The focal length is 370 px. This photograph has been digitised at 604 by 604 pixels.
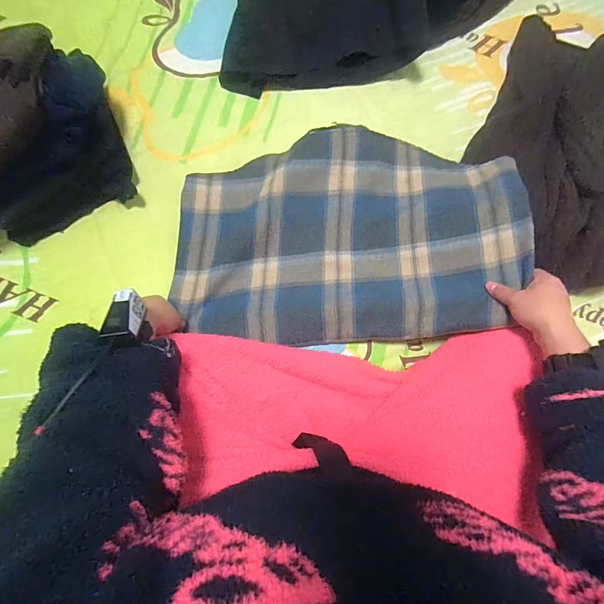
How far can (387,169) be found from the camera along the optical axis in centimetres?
60.2

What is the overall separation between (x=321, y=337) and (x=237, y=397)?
0.160 metres

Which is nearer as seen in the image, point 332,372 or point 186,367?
point 186,367

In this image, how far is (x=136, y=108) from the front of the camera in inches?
25.31

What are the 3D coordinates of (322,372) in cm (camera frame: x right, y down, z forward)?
(3.0, 10.2, 53.6)

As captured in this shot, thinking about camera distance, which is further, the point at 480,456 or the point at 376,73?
the point at 376,73

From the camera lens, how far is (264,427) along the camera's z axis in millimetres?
471

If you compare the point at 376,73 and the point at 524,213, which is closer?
the point at 524,213

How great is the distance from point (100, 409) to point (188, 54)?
0.645 m

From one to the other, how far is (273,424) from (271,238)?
0.280 meters

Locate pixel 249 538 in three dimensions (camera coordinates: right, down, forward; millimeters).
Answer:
(-33, 147, 230)

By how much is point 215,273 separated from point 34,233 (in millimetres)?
318

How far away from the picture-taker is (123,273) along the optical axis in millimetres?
617

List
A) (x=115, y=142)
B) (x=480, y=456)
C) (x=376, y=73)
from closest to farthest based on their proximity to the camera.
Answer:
(x=480, y=456), (x=115, y=142), (x=376, y=73)

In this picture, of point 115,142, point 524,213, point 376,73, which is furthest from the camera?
point 376,73

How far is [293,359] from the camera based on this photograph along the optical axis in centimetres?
53.2

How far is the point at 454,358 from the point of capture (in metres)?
0.502

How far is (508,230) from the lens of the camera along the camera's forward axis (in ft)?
1.685

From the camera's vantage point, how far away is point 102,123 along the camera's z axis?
0.547 meters

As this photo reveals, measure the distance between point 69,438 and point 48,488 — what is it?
0.038 meters

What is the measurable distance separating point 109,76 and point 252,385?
23.61 inches

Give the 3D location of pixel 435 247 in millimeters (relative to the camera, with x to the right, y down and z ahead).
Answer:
(198, -81, 546)

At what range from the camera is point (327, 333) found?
55.3 centimetres
